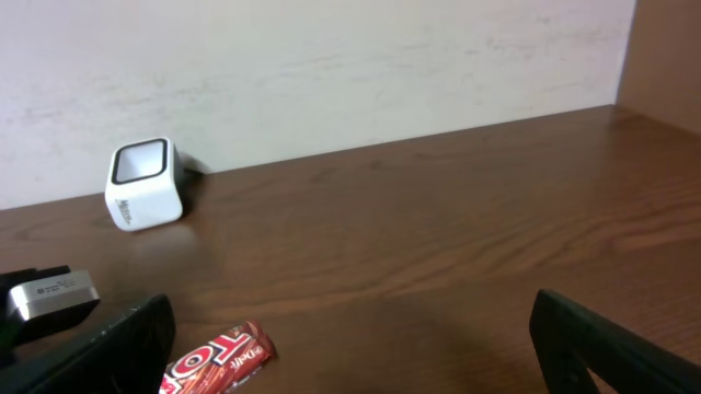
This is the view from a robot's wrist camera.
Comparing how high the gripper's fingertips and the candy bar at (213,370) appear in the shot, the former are higher.
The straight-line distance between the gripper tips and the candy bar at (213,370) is 0.203 metres.
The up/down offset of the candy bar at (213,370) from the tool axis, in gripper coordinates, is 0.146 metres down.
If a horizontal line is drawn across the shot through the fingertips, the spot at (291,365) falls below it.
